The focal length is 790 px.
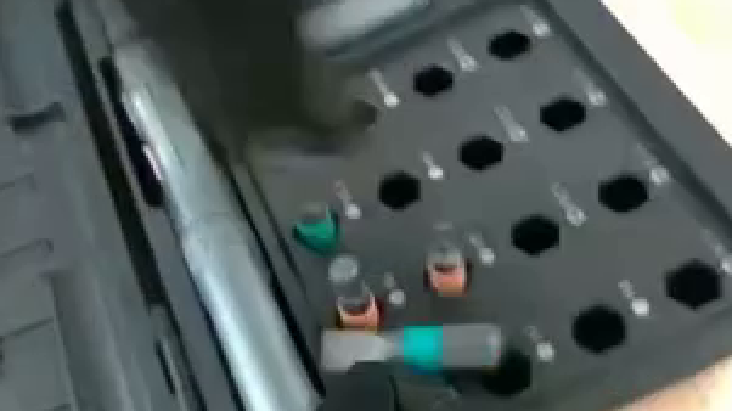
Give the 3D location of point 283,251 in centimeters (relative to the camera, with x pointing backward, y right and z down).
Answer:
(-14.4, -1.5, 0.9)

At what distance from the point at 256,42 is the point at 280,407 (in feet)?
0.210

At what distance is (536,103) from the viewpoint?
15.4cm

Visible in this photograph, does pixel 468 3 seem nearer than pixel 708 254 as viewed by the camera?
No

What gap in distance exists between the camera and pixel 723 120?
155 millimetres

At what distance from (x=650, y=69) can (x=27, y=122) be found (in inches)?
5.10

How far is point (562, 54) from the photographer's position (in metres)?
0.160

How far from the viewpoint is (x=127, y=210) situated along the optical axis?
158 millimetres

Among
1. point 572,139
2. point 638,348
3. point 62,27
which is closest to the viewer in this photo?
point 638,348

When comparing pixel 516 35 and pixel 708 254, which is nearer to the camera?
pixel 708 254

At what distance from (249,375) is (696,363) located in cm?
7.1

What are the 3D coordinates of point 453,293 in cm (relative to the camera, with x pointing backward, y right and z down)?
(-13.6, 1.5, 1.5)

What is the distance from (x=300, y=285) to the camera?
140mm

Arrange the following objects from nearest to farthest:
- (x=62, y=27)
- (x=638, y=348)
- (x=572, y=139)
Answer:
1. (x=638, y=348)
2. (x=572, y=139)
3. (x=62, y=27)

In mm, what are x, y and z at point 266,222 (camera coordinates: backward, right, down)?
(-147, -19, 3)

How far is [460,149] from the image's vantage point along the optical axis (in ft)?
0.504

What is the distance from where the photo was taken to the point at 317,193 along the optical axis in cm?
15.1

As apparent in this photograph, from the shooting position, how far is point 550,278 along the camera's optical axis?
131 millimetres

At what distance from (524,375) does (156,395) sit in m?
0.063

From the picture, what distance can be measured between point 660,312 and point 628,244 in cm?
1.3

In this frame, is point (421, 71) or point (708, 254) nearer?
point (708, 254)

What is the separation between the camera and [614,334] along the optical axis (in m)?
0.128

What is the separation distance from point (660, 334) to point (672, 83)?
0.050 metres
